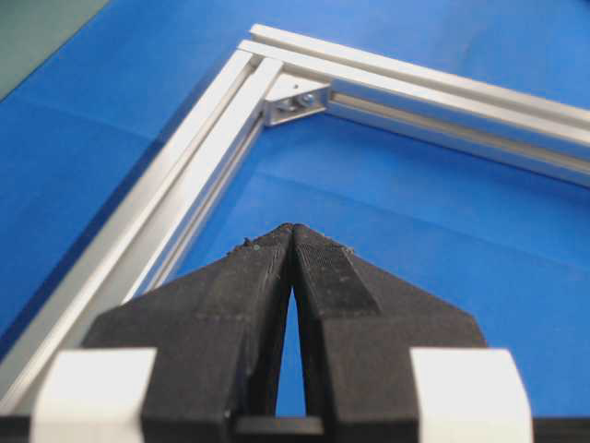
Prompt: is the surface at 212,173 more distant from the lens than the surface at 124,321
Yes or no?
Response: yes

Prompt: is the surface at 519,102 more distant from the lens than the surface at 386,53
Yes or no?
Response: no

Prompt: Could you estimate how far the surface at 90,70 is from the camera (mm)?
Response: about 364 millimeters

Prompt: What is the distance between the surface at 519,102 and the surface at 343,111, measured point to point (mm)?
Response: about 97 millimeters

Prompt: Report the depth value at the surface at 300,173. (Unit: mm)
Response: about 318 millimeters

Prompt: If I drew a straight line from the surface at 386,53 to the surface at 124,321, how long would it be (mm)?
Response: about 355 millimeters

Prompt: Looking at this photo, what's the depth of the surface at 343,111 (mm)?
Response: about 345 millimeters

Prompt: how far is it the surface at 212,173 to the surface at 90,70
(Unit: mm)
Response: about 135 millimeters

